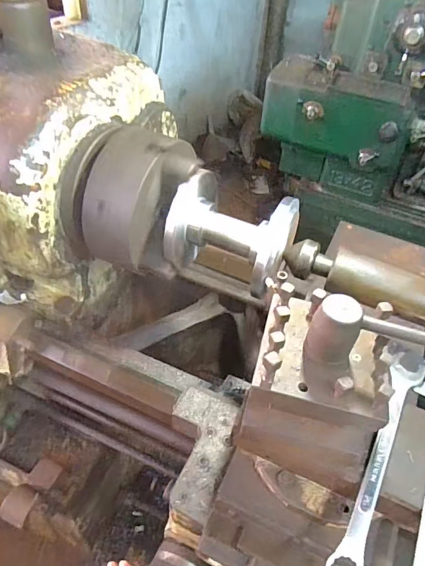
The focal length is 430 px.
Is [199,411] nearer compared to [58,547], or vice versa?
[199,411]

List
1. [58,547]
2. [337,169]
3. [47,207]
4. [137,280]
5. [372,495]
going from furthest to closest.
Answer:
1. [337,169]
2. [58,547]
3. [137,280]
4. [47,207]
5. [372,495]

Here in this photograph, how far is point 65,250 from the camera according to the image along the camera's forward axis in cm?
72.8

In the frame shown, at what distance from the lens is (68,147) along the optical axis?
64.6 centimetres

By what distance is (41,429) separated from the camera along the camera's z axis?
1098 mm

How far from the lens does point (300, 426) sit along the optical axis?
49.8cm

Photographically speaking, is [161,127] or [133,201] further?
[161,127]

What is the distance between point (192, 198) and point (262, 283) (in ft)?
0.557

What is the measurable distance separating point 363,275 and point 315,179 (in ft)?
5.118

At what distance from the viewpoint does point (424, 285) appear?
594mm

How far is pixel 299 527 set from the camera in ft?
1.688

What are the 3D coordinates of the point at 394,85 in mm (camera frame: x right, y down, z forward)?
(712, -770, 1699)

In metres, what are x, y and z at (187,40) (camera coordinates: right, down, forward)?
(-0.145, -1.427, 2.617)

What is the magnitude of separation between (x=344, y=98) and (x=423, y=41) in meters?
0.316

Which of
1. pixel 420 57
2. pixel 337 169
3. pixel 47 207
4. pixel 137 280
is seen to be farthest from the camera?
pixel 337 169

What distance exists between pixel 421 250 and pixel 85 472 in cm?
93.3

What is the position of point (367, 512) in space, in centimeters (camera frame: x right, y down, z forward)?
(16.6, 24.6, 44.8)

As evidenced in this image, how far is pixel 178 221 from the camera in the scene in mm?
658

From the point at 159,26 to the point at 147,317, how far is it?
1899mm

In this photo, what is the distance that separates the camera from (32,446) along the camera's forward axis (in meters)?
1.077

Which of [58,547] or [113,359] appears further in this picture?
[58,547]

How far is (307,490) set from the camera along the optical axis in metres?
0.519

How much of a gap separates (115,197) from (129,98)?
8.66 inches
